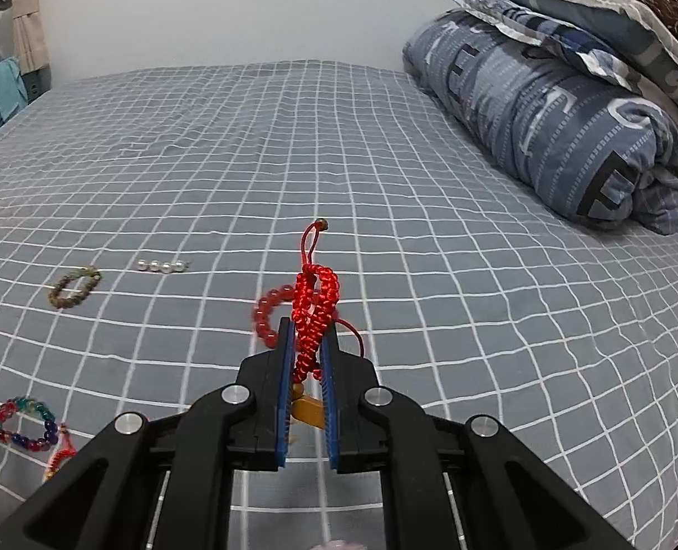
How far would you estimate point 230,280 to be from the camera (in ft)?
1.063

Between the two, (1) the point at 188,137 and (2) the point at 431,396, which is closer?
(2) the point at 431,396

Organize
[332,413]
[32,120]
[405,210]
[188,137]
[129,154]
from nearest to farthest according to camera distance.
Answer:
[332,413]
[405,210]
[129,154]
[188,137]
[32,120]

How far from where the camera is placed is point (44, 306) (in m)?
0.253

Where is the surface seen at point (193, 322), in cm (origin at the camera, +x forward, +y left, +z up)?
(28.0, 12.6, -4.3)

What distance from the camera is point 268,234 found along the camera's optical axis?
39.4 centimetres

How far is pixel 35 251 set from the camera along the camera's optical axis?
12.27 inches

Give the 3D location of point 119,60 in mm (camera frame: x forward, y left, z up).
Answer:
(889, 802, 783)

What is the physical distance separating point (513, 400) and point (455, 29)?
92.8cm

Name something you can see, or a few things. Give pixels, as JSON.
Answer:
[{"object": "red cord bracelet", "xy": [318, 289]}]

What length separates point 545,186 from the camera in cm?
50.9

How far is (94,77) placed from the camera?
893 millimetres

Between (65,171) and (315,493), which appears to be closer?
(315,493)

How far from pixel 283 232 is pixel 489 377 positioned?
0.274m

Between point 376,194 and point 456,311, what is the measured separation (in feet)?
0.801

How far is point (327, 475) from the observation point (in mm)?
201

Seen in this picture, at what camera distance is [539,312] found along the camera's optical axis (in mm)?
317

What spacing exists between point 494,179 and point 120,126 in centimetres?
87.9
